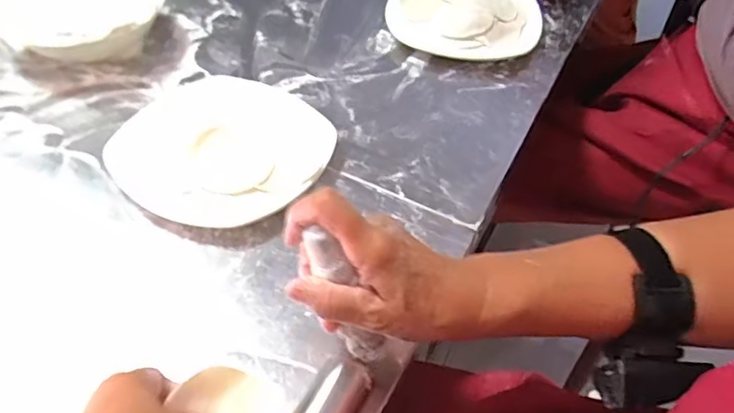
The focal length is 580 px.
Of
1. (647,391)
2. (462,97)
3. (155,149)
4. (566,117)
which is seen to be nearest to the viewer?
(647,391)

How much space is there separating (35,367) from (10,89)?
0.33 meters

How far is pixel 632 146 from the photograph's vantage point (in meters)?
0.66

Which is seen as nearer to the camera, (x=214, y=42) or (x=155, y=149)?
(x=155, y=149)

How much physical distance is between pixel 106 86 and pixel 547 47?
49.0cm

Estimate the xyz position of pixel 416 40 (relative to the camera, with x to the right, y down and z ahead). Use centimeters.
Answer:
(5.7, -19.0, 65.8)

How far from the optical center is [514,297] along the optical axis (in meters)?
0.35

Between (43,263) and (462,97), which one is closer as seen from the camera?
(43,263)

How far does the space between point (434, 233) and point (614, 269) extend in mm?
163

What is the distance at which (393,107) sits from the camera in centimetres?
59.6

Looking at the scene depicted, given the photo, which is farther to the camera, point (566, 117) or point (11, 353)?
point (566, 117)

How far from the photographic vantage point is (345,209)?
1.070 ft

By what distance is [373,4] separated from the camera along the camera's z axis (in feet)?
2.57

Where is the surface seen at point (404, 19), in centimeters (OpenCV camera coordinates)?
(4.4, -22.0, 67.9)

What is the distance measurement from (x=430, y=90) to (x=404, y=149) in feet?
0.32

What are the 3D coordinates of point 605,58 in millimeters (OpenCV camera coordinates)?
(347, -215, 837)

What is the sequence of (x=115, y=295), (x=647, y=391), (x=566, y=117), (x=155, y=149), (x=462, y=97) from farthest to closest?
(x=566, y=117)
(x=462, y=97)
(x=155, y=149)
(x=115, y=295)
(x=647, y=391)

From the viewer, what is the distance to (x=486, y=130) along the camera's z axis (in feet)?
1.89

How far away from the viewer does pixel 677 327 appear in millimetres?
351

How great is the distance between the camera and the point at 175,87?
59.8 cm

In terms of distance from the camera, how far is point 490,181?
52.4 cm

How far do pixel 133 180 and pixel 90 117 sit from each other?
0.12 meters

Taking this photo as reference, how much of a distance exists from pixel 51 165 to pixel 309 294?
31.8 cm
